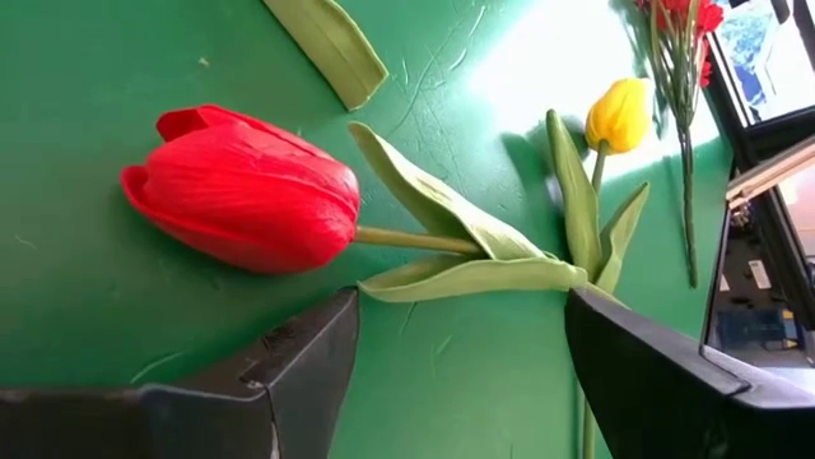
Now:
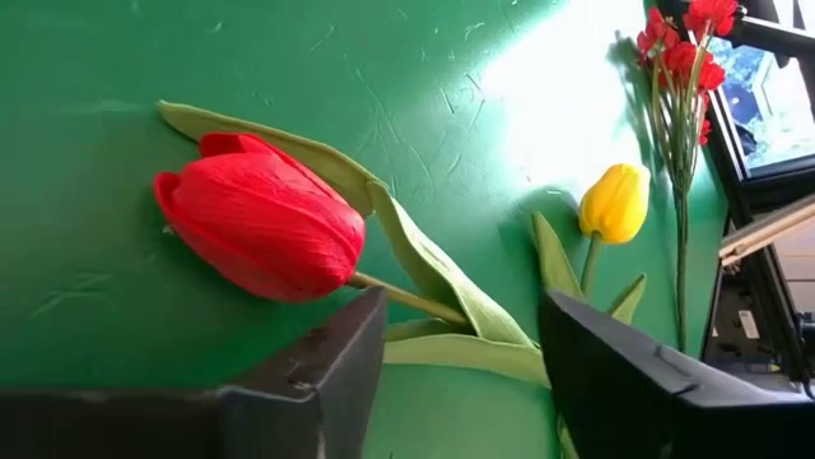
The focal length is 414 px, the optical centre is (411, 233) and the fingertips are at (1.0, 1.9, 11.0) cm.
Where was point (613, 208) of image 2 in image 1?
[620, 117]
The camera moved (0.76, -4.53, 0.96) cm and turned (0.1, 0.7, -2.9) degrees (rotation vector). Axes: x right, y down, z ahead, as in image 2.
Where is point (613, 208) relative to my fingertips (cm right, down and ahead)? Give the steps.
In image 1: (620, 117)
Lens distortion: small
Without the rotation = (620, 117) rotated by (-0.1, -0.7, 2.9) degrees = (619, 129)
Parallax in y = 129 − 208 = -79 px
Pixels from centre = 129 − 233 = -104 px
Depth = (focal length × move down − pixels from centre × move ahead) / parallax = (414 × (-4.53) − (-104) × 0.96) / (-79) = (-1875.42 − (-99.84)) / (-79) = -1775.58 / (-79) = 22.5 cm
Right of the camera = (x − centre x) × depth / focal length = (613 − 411) × 22.5 / 414 = 11.0 cm
Down from the camera = (y − centre y) × depth / focal length = (208 − 233) × 22.5 / 414 = -1.4 cm
From the fingertips = (right, down, depth) − fingertips = (11.0, -1.4, 22.5) − (1.0, 1.9, 11.0) = (10.0, -3.3, 11.5) cm
Would closing now pinch that exact spot? no
